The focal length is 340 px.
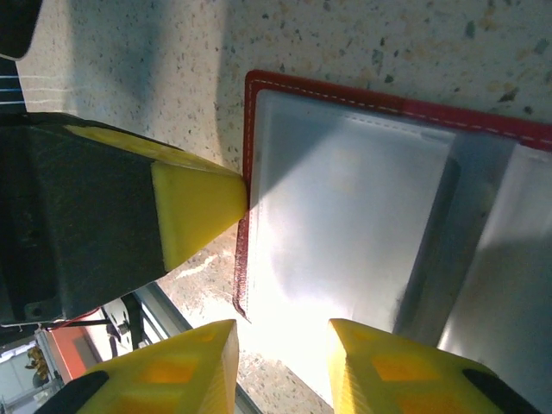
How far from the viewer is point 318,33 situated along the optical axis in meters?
0.093

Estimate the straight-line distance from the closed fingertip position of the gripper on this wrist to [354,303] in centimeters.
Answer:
2.4

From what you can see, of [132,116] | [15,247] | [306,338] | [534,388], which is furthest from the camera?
[132,116]

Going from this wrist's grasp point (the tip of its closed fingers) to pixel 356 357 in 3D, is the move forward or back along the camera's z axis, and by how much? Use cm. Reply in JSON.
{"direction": "back", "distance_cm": 2.5}

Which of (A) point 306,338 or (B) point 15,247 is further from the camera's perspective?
(A) point 306,338

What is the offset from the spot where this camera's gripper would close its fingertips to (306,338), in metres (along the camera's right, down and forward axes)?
(0.009, 0.013, 0.031)

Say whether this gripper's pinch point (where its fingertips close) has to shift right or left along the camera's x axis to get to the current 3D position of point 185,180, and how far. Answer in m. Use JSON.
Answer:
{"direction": "left", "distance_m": 0.030}

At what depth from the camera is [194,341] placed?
7.6 centimetres

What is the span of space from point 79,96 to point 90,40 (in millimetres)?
63

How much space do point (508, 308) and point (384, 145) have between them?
0.149ft

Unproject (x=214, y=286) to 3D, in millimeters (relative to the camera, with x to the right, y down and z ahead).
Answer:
(-34, 41, 180)

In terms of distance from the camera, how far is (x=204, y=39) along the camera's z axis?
130mm

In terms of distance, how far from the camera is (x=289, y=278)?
122 mm

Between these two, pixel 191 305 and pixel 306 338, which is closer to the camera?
pixel 306 338

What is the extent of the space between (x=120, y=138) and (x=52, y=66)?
0.268 meters

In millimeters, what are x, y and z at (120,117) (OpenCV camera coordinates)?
(-100, -59, 214)

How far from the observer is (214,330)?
81mm

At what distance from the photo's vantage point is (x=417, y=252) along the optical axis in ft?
0.269

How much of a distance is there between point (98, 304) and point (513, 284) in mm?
112

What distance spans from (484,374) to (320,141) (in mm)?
67

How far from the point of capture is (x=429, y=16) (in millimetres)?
72

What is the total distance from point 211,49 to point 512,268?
12.0 cm

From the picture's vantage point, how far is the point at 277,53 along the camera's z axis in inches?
4.14

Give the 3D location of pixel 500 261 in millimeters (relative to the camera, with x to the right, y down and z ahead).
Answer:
(48, 11, 72)

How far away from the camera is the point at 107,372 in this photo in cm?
6.3

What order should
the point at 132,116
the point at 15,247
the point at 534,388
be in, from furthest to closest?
the point at 132,116 → the point at 15,247 → the point at 534,388

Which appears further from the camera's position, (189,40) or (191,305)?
(191,305)
